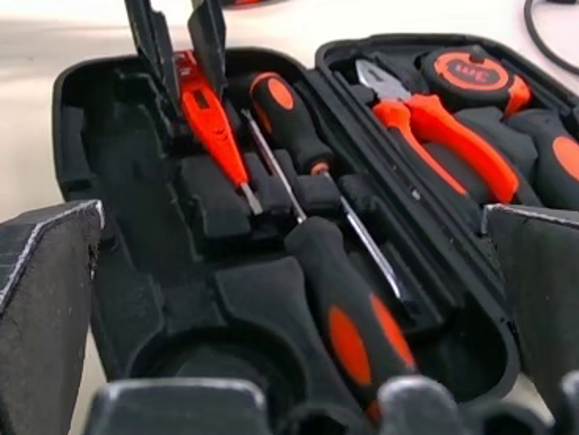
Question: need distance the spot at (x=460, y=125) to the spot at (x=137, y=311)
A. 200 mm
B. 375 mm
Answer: A

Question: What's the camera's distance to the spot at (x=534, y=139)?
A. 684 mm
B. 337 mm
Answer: B

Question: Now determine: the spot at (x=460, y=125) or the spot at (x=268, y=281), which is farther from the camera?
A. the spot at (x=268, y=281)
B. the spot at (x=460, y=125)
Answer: B

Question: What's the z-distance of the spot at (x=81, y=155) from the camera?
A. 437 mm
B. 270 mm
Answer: B

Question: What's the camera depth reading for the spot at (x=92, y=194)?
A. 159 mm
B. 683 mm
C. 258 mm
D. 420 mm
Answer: C

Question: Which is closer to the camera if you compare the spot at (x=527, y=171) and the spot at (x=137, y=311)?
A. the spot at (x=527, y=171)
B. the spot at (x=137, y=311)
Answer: B

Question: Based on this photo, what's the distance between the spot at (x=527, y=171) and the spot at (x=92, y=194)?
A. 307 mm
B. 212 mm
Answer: B

